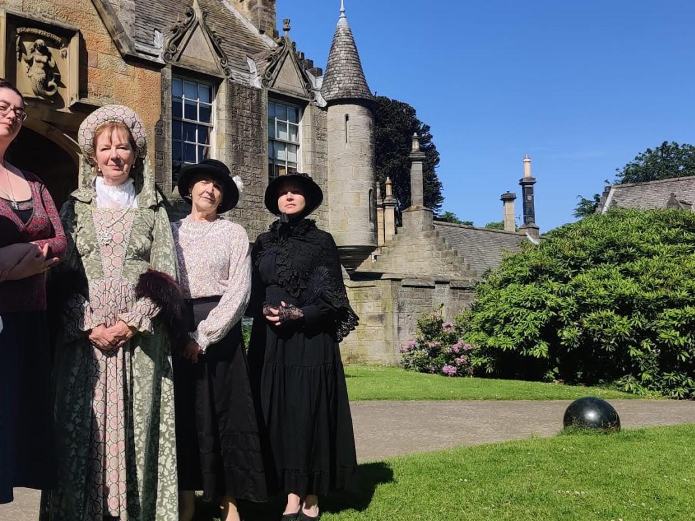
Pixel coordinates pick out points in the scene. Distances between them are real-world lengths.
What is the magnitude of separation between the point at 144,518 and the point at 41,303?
1.19m

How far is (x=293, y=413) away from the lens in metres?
4.66

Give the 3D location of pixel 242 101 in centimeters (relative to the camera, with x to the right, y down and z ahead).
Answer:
(-239, -362, 1700)

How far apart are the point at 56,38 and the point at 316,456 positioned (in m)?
6.73

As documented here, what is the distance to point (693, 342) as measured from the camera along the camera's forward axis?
1294cm

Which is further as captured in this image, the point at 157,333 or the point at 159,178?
the point at 159,178

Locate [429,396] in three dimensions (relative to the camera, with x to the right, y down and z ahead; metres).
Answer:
(1.25, 2.09, 11.60)

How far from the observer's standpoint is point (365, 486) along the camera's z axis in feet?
17.8

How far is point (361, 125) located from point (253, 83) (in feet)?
10.2

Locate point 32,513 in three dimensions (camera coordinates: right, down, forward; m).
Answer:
(-2.00, 1.61, 4.66)

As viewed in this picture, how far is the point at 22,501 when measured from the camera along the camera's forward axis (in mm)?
4972

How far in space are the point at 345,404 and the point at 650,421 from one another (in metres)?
6.11

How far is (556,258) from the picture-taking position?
50.3 feet

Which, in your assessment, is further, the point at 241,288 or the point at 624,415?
the point at 624,415

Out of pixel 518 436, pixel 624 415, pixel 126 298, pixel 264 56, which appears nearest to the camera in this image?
pixel 126 298

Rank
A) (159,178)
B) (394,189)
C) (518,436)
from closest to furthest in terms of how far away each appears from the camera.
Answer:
1. (518,436)
2. (159,178)
3. (394,189)

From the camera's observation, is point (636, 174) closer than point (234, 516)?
No

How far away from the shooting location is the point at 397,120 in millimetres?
51737

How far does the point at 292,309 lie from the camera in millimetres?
4660

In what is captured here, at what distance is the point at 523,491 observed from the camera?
5259 mm

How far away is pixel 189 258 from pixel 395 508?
2.07 m

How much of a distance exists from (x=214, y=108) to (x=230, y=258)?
1281cm

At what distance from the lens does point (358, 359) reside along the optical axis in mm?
18731
